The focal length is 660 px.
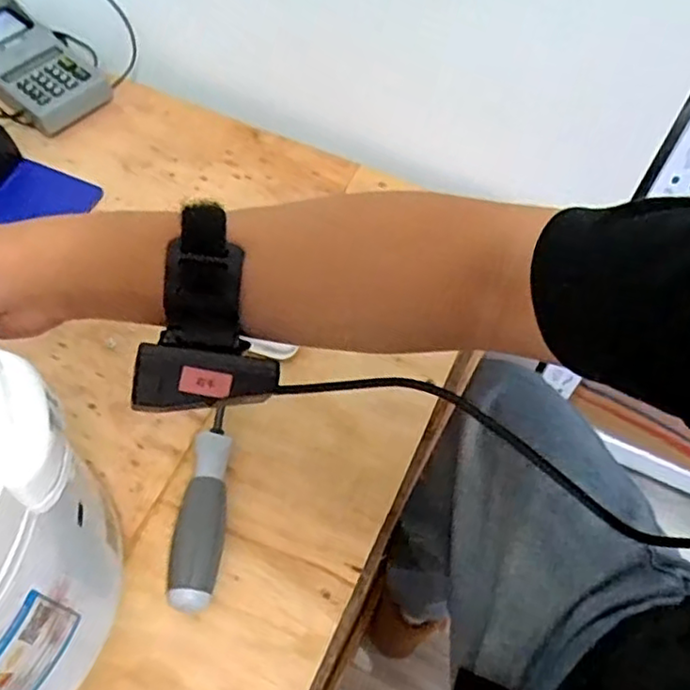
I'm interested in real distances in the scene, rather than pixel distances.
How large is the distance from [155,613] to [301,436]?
150 mm

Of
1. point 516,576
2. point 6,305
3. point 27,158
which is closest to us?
point 6,305

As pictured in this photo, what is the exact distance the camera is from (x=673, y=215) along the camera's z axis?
0.909 feet

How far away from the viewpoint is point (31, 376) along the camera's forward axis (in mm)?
296

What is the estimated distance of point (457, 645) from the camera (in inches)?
22.15

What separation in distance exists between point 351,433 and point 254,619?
142mm

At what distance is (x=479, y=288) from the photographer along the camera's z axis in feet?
1.02

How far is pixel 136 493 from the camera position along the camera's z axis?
46.2cm

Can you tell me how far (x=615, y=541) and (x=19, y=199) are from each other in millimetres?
586

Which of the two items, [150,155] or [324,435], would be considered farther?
[150,155]

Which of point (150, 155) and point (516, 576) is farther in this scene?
point (150, 155)

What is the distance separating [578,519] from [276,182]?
1.309 feet

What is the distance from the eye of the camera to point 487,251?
12.02 inches

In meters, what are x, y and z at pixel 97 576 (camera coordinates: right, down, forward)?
(-0.144, 0.135, 0.386)

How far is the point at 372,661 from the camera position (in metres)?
0.97

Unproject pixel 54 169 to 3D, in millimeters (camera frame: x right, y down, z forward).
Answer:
(-272, -164, 619)

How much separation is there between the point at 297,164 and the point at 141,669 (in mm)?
436

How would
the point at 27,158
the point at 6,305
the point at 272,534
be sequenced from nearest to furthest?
the point at 6,305, the point at 272,534, the point at 27,158

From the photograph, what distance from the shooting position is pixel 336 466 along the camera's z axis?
47.2cm

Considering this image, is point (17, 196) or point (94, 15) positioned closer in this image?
point (17, 196)

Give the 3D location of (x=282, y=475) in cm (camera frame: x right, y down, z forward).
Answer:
(-4.4, 9.1, 46.5)

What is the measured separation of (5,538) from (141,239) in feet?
0.46

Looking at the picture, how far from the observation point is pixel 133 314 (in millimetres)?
325
